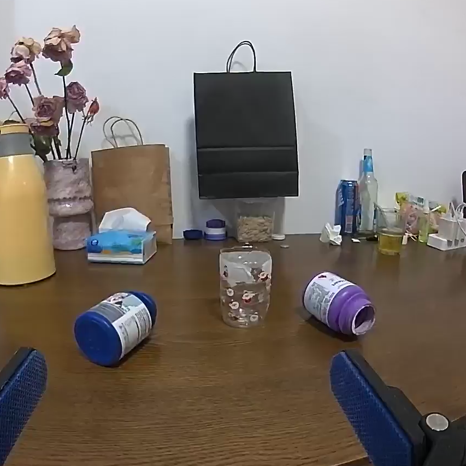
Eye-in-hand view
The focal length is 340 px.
**Question:** Suppose a toss meant for the blue bottle near x=115, y=326 hit the open purple bottle near x=340, y=302 instead. Did it go wide to the left or right of the target, as seen by the camera?
**Answer:** right

**Question:** If the open purple bottle near x=340, y=302 and the yellow thermos were towed in a line straight toward the camera, would the open purple bottle near x=340, y=302 be in front?
**Answer:** yes

**Question:** To switch this shot from landscape to portrait, suppose you rotate it a quarter turn to the left, counterclockwise. Would the yellow thermos then sit above or below the open purple bottle near x=340, y=302?
**Answer:** below

**Question:** Would an on-camera flash light the yellow thermos more strongly than the open purple bottle near x=340, y=302?
**Answer:** no

**Question:** If a divider is placed between the yellow thermos and the blue bottle near x=115, y=326, on which side of it in the image does the yellow thermos end up, right or left?
**Answer:** left

